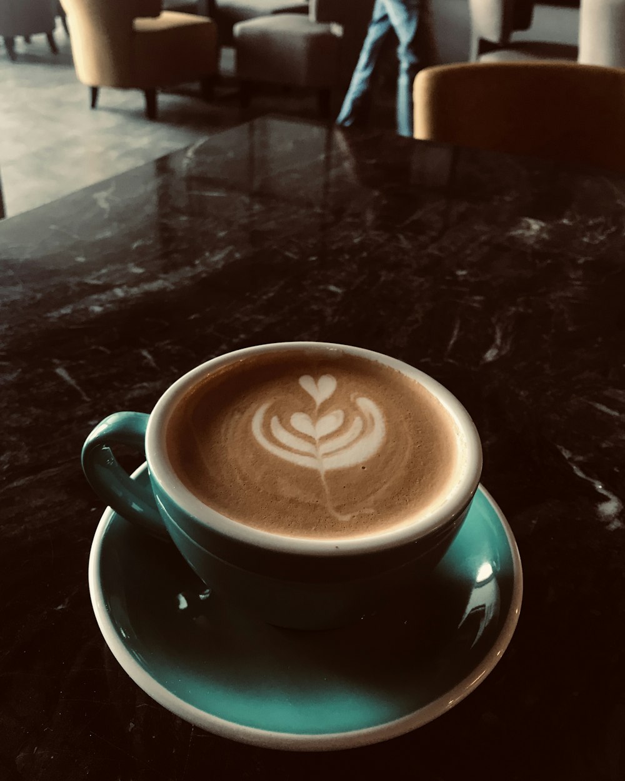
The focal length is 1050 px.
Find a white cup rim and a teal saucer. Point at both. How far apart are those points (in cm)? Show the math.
White cup rim: pixel (309, 543), depth ≈ 31.3 cm
Teal saucer: pixel (308, 665), depth ≈ 33.1 cm
Offset across the image ≈ 4.1 cm
Depth offset = 33.1 − 31.3 = 1.8 cm
Straight-line distance = √(offset across the image² + depth offset²) = √(4.1² + 1.8²) = 4.5 cm
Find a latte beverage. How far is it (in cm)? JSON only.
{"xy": [313, 443], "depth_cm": 36.3}
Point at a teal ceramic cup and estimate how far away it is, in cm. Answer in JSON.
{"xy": [272, 555], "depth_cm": 31.1}
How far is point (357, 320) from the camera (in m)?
0.517
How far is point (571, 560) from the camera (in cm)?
37.6
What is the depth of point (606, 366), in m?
0.491
